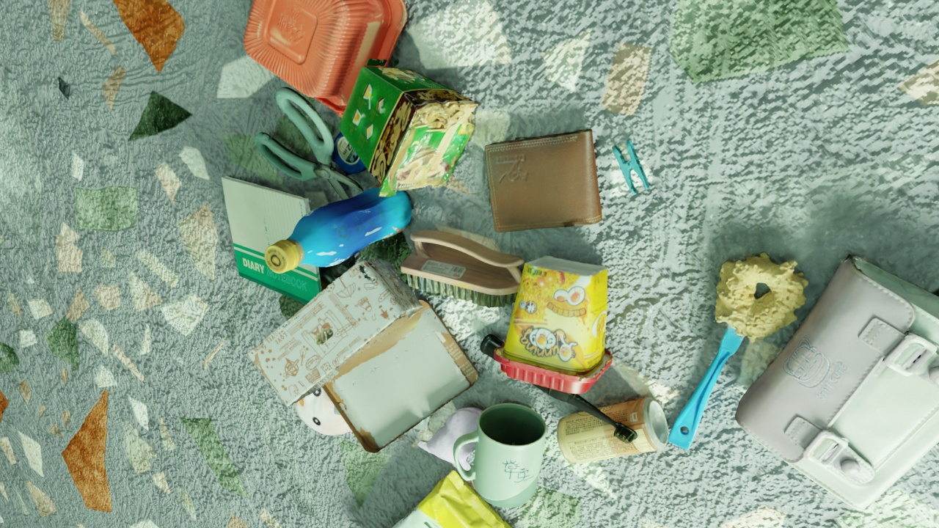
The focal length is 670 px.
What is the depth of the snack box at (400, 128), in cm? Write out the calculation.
Edge pixels: (345, 107), (458, 160)
Real span ≈ 13.7 cm
Span in the image = √((458 − 345)² + (160 − 107)²) = 125 px
Depth = focal length × real span ÷ span in the image = 670 × 13.7 ÷ 125 = 73.4 cm
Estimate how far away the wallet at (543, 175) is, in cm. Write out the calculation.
Edge pixels: (488, 189), (597, 175)
Real span ≈ 11.9 cm
Span in the image = √((597 − 488)² + (189 − 175)²) = 110 px
Depth = focal length × real span ÷ span in the image = 670 × 11.9 ÷ 110 = 72.5 cm
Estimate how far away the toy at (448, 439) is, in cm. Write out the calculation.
Edge pixels: (470, 406), (452, 465)
Real span ≈ 8.0 cm
Span in the image = √((470 − 452)² + (465 − 406)²) = 62 px
Depth = focal length × real span ÷ span in the image = 670 × 8.0 ÷ 62 = 86.5 cm
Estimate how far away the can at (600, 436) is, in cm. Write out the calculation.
Edge pixels: (558, 441), (666, 419)
Real span ≈ 12.8 cm
Span in the image = √((666 − 558)² + (441 − 419)²) = 110 px
Depth = focal length × real span ÷ span in the image = 670 × 12.8 ÷ 110 = 78.0 cm
